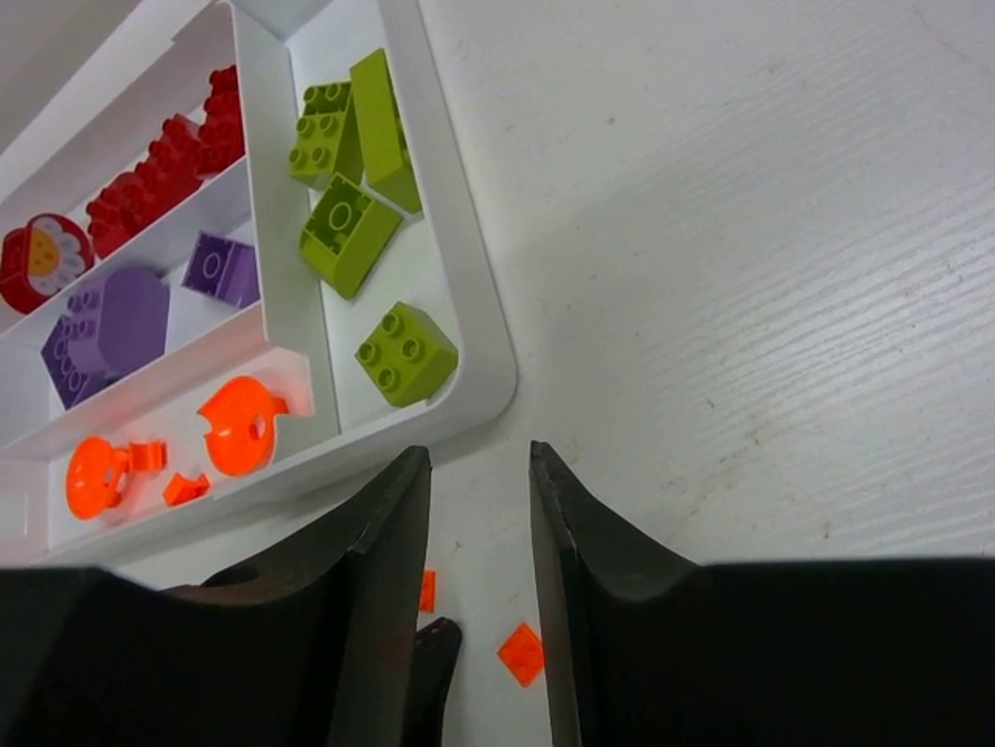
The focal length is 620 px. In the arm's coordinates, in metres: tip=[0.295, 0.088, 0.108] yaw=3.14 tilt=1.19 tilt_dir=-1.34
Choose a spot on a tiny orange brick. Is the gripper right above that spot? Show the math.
Tiny orange brick: pixel (523, 657)
Where the gripper would land: (608, 481)
Gap right in the image: about -0.037 m
Gap up in the image: about -0.062 m
Image right, in the arm's axes = (cos(yaw), sin(yaw)) = (cos(3.14), sin(3.14)) = (-1.000, 0.002)
Image up, in the arm's axes = (-sin(yaw), cos(yaw)) = (-0.002, -1.000)
Move = gap right * image right + gap up * image up = -0.037 * (-1.000, 0.002) + (-0.062) * (-0.002, -1.000) = (0.037, 0.062) m
Goal = tip + move = (0.295, 0.088) + (0.037, 0.062) = (0.332, 0.150) m
Distance to move = sqrt(0.037^2 + 0.062^2) = 0.072 m
Lined up (within 0.02 m)? 0.072 >= 0.02, so no
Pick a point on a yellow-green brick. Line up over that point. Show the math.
Yellow-green brick: pixel (381, 131)
Where the gripper would land: (608, 481)
Gap right in the image: about -0.076 m
Gap up in the image: about 0.147 m
Image right, in the arm's axes = (cos(yaw), sin(yaw)) = (cos(3.14), sin(3.14)) = (-1.000, 0.002)
Image up, in the arm's axes = (-sin(yaw), cos(yaw)) = (-0.002, -1.000)
Move = gap right * image right + gap up * image up = -0.076 * (-1.000, 0.002) + 0.147 * (-0.002, -1.000) = (0.076, -0.147) m
Goal = tip + move = (0.295, 0.088) + (0.076, -0.147) = (0.371, -0.059) m
Distance to move = sqrt(0.076^2 + (-0.147)^2) = 0.165 m
Already lined up (within 0.02 m)? 0.165 >= 0.02, so no
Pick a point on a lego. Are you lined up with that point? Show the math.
Lego: pixel (409, 357)
Where the gripper would land: (608, 481)
Gap right in the image: about -0.068 m
Gap up in the image: about 0.050 m
Image right, in the arm's axes = (cos(yaw), sin(yaw)) = (cos(3.14), sin(3.14)) = (-1.000, 0.002)
Image up, in the arm's axes = (-sin(yaw), cos(yaw)) = (-0.002, -1.000)
Move = gap right * image right + gap up * image up = -0.068 * (-1.000, 0.002) + 0.050 * (-0.002, -1.000) = (0.068, -0.050) m
Goal = tip + move = (0.295, 0.088) + (0.068, -0.050) = (0.363, 0.038) m
Distance to move = sqrt(0.068^2 + (-0.050)^2) = 0.084 m
Lined up (within 0.02 m)? 0.084 >= 0.02, so no
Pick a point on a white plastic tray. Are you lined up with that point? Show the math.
White plastic tray: pixel (299, 338)
Where the gripper would land: (608, 481)
Gap right in the image: about -0.133 m
Gap up in the image: about 0.069 m
Image right, in the arm's axes = (cos(yaw), sin(yaw)) = (cos(3.14), sin(3.14)) = (-1.000, 0.002)
Image up, in the arm's axes = (-sin(yaw), cos(yaw)) = (-0.002, -1.000)
Move = gap right * image right + gap up * image up = -0.133 * (-1.000, 0.002) + 0.069 * (-0.002, -1.000) = (0.133, -0.069) m
Goal = tip + move = (0.295, 0.088) + (0.133, -0.069) = (0.428, 0.019) m
Distance to move = sqrt(0.133^2 + (-0.069)^2) = 0.150 m
Lined up (within 0.02 m)? 0.150 >= 0.02, so no
